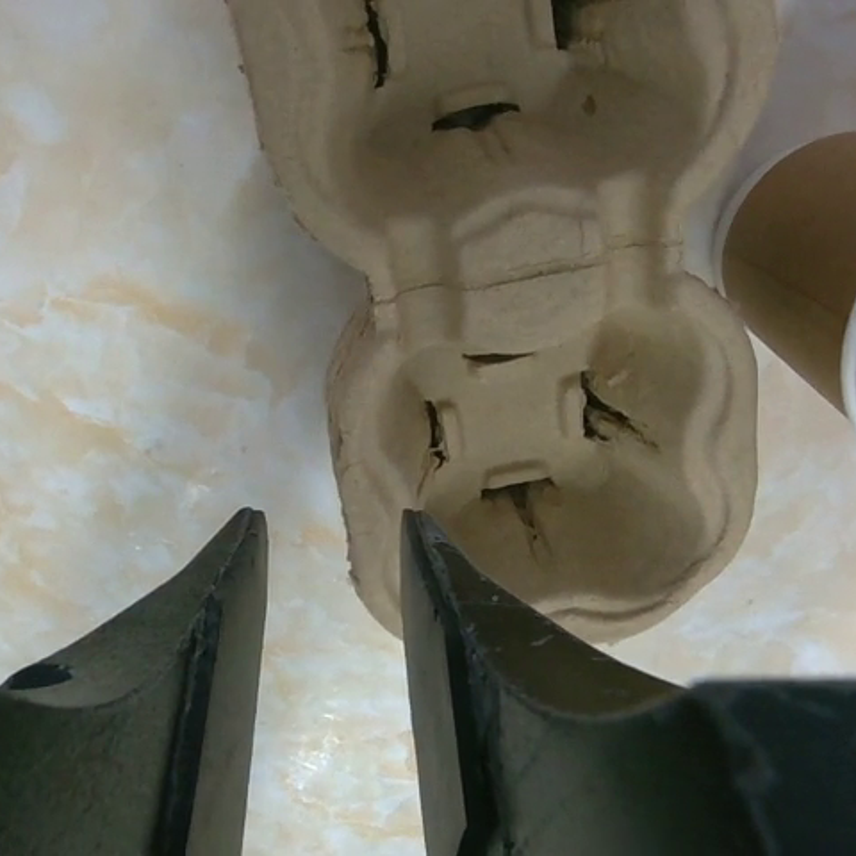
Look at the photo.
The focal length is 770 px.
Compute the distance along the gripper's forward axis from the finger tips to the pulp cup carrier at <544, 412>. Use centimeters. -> roughly 5.3 cm
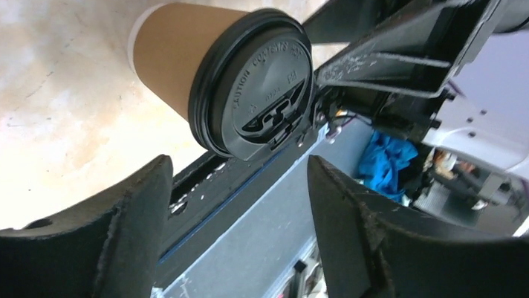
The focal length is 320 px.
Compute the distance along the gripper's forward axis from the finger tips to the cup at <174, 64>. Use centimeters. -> roughly 5.4 cm
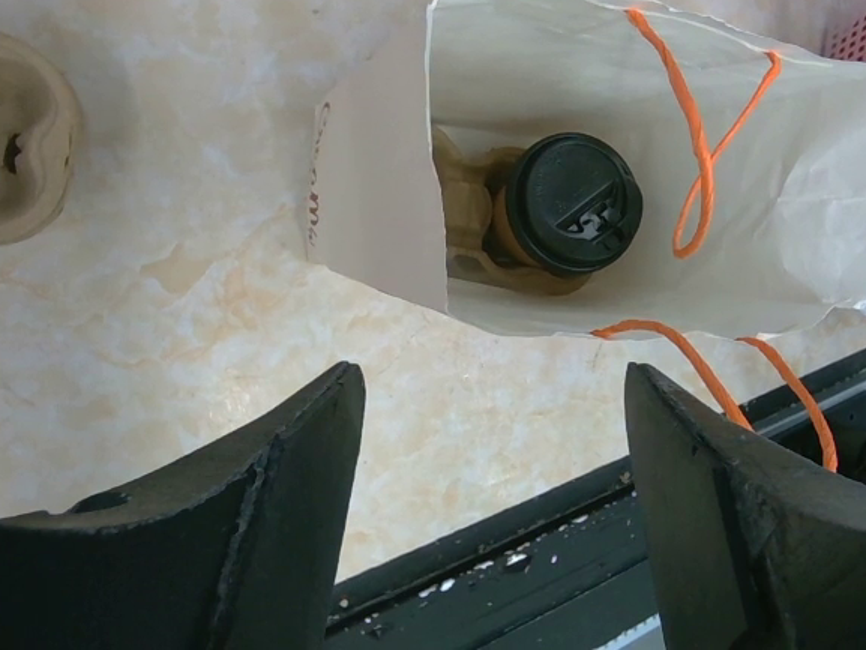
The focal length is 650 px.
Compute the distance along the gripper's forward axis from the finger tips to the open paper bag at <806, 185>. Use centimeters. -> roughly 16.9 cm
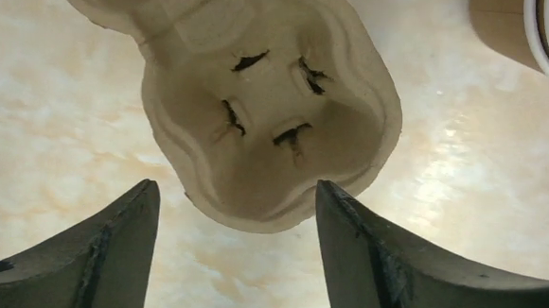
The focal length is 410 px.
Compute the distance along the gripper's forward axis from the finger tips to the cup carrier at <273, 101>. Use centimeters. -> roughly 7.8 cm
